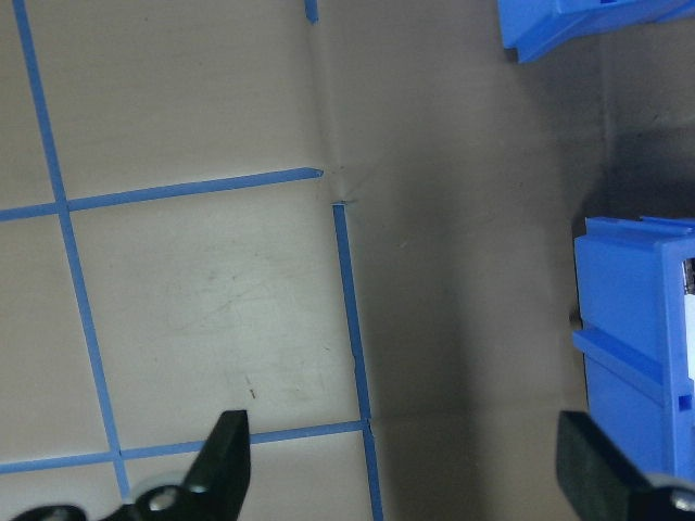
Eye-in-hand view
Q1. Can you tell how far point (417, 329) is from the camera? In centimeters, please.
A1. 46.0 centimeters.

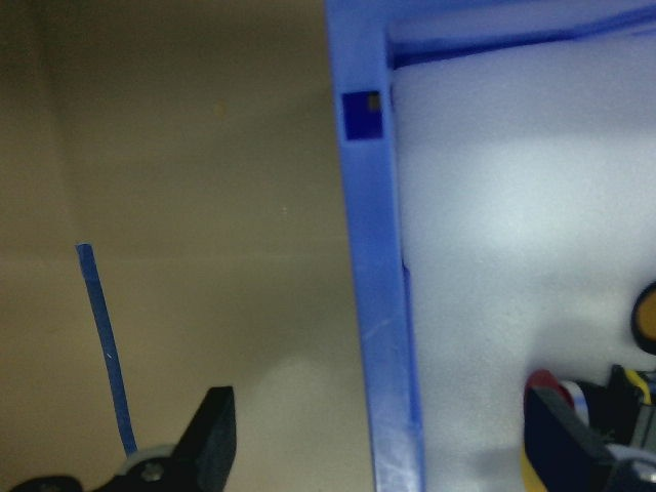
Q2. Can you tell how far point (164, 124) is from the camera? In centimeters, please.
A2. 25.0 centimeters.

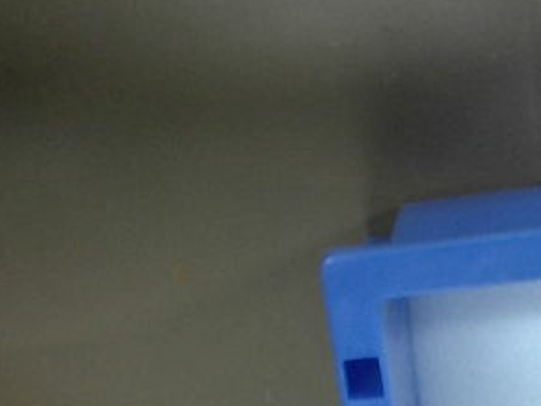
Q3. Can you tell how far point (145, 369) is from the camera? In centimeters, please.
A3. 34.9 centimeters.

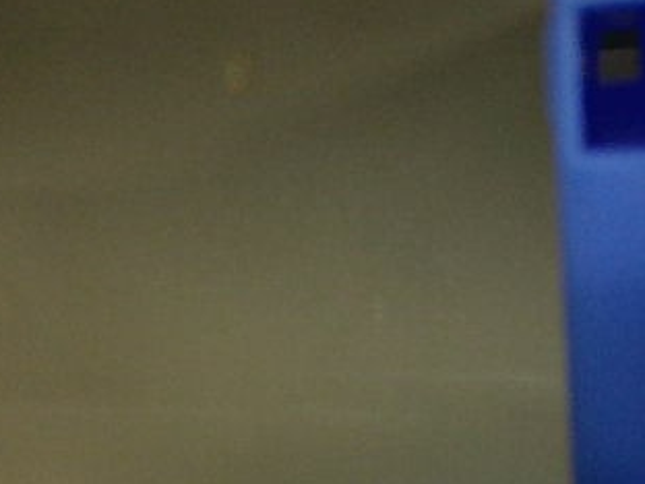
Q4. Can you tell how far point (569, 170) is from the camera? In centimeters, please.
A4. 7.1 centimeters.

